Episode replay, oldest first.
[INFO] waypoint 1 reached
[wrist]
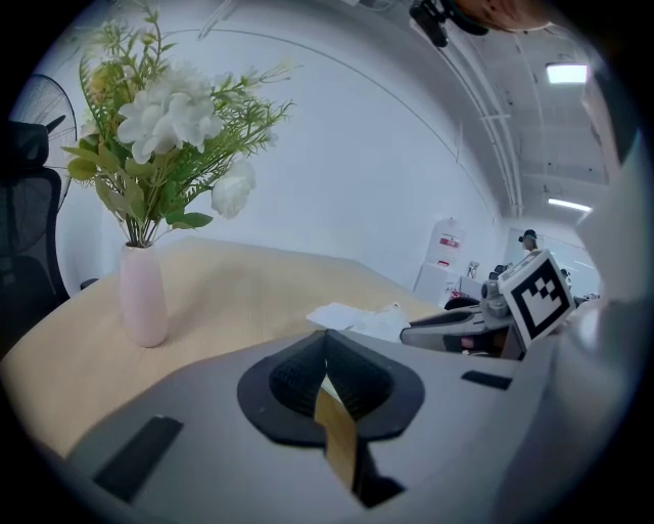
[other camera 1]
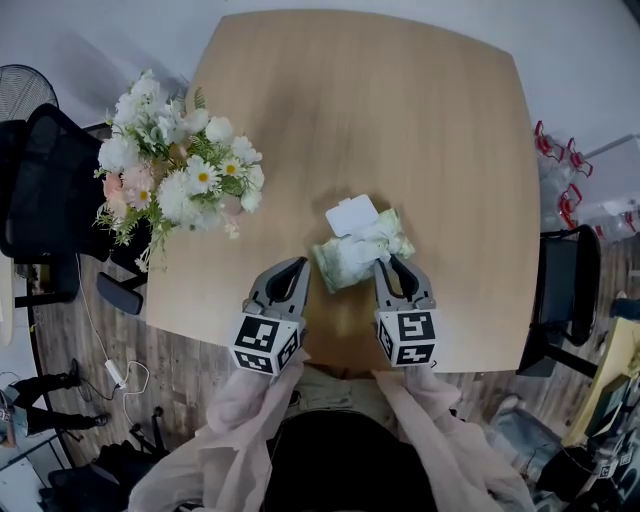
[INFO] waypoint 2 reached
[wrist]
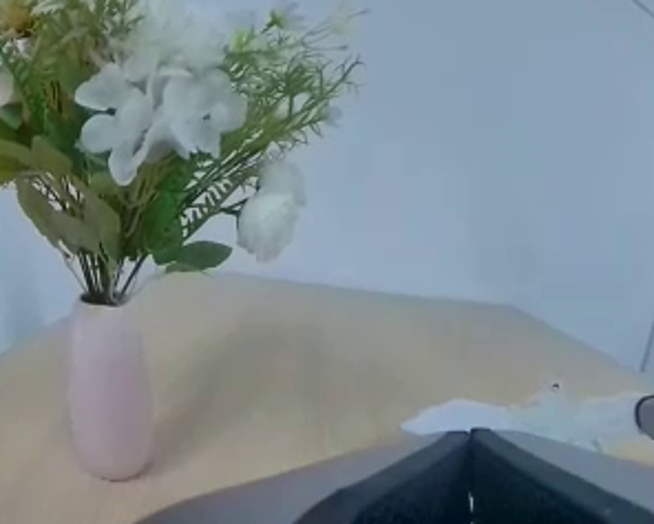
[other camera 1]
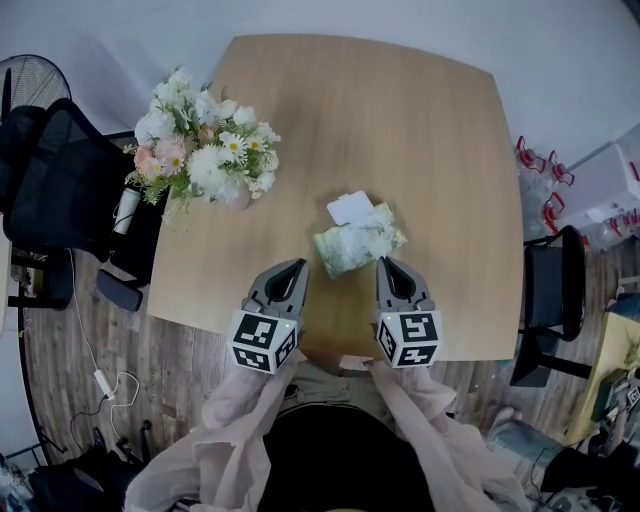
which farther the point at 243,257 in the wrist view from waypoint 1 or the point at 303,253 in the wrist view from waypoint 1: point at 303,253 in the wrist view from waypoint 1
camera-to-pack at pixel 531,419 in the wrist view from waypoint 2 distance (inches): 6.9
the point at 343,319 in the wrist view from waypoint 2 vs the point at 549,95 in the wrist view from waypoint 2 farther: point at 549,95 in the wrist view from waypoint 2
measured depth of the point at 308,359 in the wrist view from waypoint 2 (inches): 17.8
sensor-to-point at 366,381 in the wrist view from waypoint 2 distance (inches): 15.8
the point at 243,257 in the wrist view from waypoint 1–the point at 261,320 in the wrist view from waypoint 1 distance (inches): 14.5
